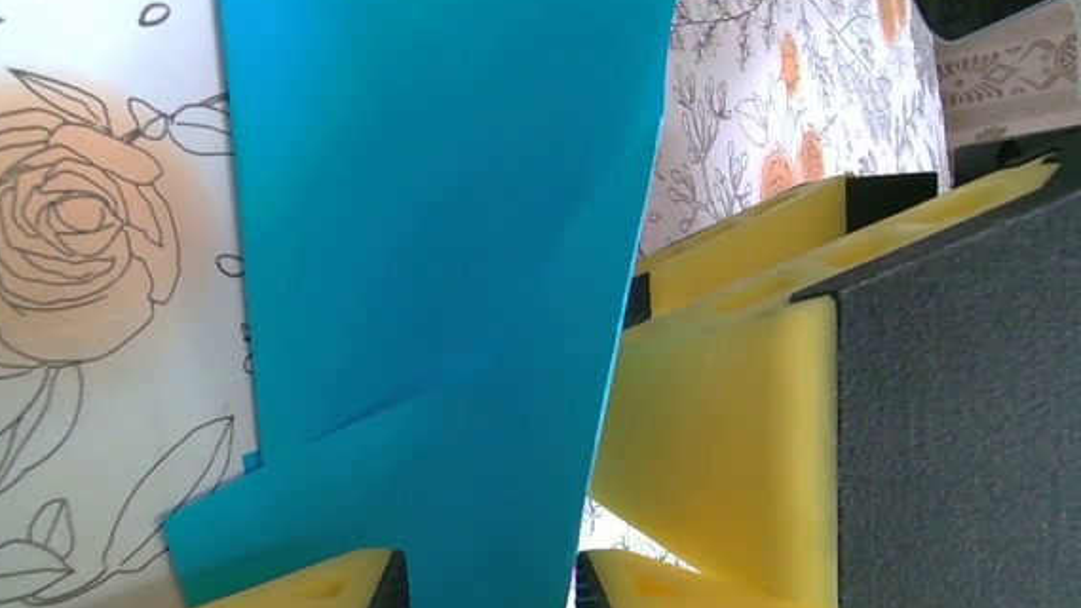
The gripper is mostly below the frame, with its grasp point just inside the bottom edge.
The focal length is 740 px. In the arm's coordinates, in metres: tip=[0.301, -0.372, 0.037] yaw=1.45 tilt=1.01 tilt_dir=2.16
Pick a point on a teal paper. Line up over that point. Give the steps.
Teal paper: pixel (449, 18)
Where the gripper would land: (493, 579)
Offset right in the image ≈ -0.011 m
Offset up in the image ≈ 0.071 m
Image right, in the arm's axes = (cos(yaw), sin(yaw)) = (cos(1.45), sin(1.45)) = (0.121, 0.993)
Image up, in the arm's axes = (-sin(yaw), cos(yaw)) = (-0.993, 0.121)
Move = offset right * image right + offset up * image up = -0.011 * (0.121, 0.993) + 0.071 * (-0.993, 0.121) = (-0.072, -0.002) m
Goal = tip + move = (0.301, -0.372) + (-0.072, -0.002) = (0.229, -0.374) m
Distance to move = sqrt((-0.072)^2 + (-0.002)^2) = 0.072 m
Already lined up (within 0.02 m)? 0.072 >= 0.02, so no
